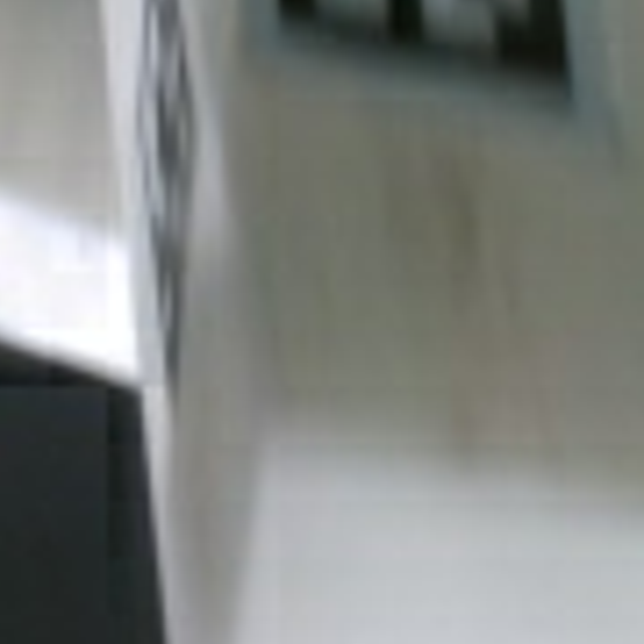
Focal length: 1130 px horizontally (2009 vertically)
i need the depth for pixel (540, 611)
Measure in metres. 0.069 m
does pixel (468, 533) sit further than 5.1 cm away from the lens Yes
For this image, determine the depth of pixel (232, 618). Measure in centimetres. 7.2 cm
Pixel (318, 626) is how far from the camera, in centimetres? 7.0 cm
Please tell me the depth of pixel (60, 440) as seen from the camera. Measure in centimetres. 24.8 cm
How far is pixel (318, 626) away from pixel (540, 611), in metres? 0.013 m
